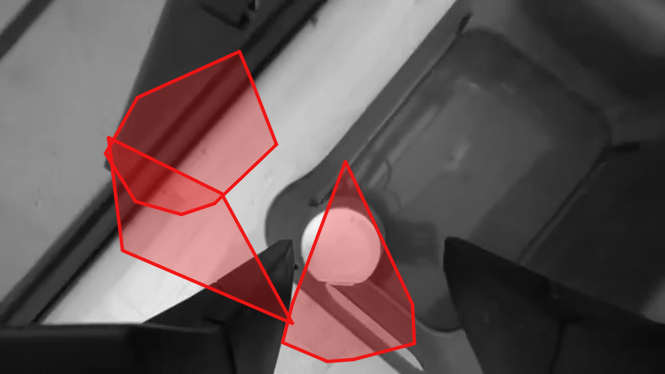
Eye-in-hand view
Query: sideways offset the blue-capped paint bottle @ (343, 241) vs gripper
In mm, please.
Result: 7 millimeters to the left
